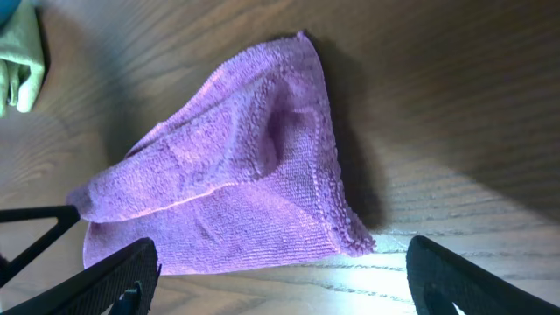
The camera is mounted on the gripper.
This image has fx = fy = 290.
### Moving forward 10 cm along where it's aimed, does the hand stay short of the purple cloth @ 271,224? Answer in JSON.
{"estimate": false}

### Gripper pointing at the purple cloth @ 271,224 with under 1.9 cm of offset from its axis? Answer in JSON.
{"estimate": false}

